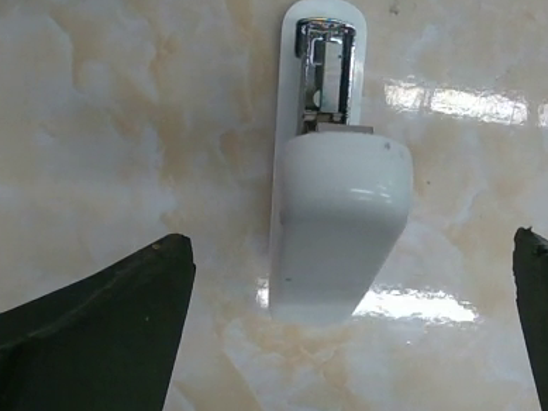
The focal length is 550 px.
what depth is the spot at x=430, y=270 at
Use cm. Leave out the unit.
21.8

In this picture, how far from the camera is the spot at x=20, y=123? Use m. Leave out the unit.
0.205

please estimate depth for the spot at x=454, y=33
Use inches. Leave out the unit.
7.6

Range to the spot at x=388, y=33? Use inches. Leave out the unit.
7.6

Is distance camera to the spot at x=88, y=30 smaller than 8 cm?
No

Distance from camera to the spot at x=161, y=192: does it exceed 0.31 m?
No

